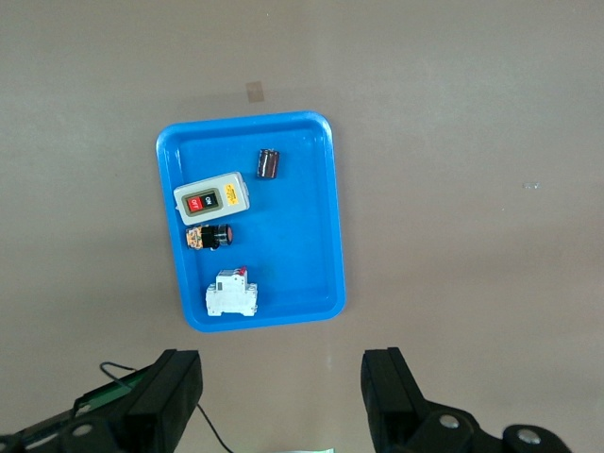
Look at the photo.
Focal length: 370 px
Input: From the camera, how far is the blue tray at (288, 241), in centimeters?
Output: 60.3 cm.
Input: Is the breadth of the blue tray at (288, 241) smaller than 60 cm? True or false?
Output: True.
